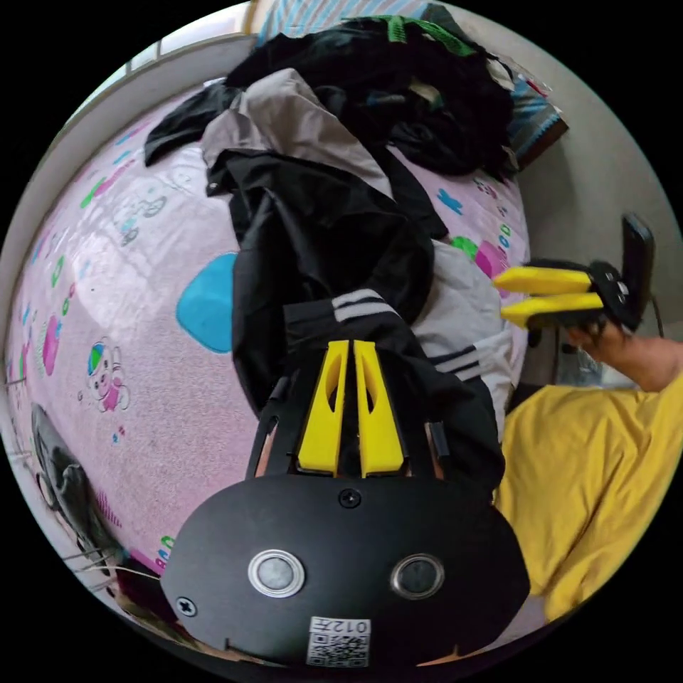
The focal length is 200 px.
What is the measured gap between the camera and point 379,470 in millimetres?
61

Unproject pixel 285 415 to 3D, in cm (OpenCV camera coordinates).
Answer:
(-2.4, 2.7, 7.6)

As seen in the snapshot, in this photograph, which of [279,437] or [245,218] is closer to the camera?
[279,437]

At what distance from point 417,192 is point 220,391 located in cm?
48.0

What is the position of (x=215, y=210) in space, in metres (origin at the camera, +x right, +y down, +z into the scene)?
(-0.216, -0.229, 0.248)

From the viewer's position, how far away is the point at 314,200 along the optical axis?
0.205 m

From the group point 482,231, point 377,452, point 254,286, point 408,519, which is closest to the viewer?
point 408,519

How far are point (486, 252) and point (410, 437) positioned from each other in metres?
0.471

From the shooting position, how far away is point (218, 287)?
0.774 feet

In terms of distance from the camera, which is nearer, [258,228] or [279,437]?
[279,437]

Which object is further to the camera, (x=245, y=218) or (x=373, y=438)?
(x=245, y=218)

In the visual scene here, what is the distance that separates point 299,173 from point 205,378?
28.9 centimetres

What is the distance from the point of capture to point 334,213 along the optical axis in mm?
212

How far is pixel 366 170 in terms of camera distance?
8.31 inches

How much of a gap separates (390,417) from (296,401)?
0.040m

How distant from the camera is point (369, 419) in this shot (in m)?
0.077

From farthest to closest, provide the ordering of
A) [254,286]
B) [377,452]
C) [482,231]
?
1. [482,231]
2. [254,286]
3. [377,452]

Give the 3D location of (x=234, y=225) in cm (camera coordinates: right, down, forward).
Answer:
(-16.8, -18.5, 24.5)

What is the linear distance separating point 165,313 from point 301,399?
27.9cm

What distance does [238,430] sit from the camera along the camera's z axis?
0.712 ft

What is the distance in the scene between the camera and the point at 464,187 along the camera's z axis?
40.1 centimetres

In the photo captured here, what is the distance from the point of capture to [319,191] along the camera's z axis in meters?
0.207

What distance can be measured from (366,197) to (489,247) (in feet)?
1.119
